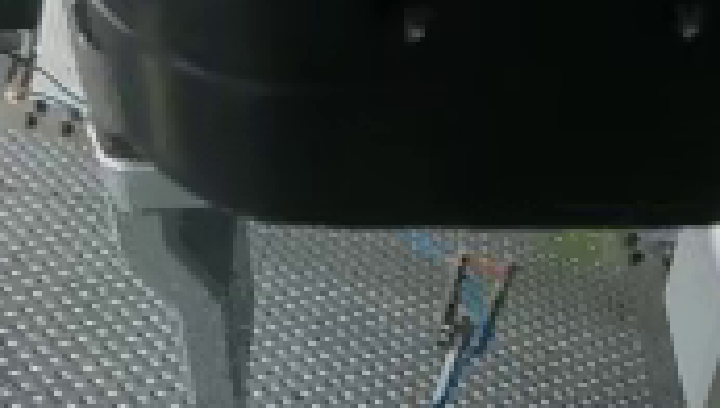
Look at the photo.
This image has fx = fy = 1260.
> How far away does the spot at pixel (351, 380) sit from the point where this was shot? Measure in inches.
about 33.4 in
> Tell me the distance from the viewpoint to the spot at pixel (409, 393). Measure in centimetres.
about 85.2 cm
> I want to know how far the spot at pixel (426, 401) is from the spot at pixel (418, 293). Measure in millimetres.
about 136 mm
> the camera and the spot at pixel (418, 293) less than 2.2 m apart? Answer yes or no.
yes
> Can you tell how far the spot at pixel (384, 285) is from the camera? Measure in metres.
about 0.967 m
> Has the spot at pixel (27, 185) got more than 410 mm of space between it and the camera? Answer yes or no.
yes
